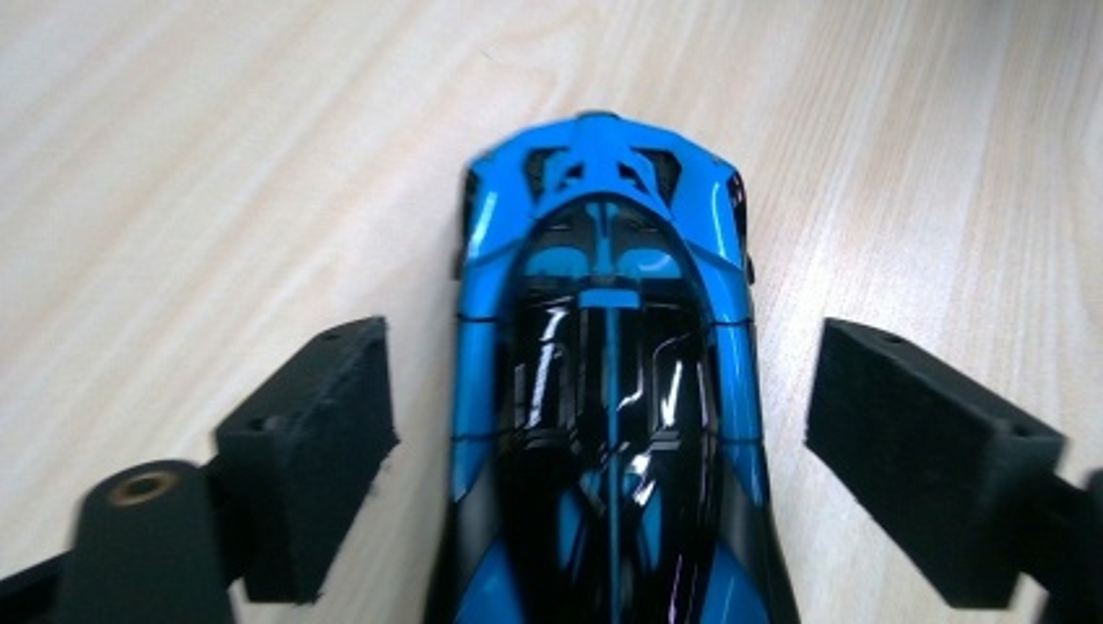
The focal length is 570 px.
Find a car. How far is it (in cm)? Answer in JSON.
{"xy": [610, 521], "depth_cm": 8.8}
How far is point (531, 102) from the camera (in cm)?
17.1
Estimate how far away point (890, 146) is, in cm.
16.3
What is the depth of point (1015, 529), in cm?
6.2
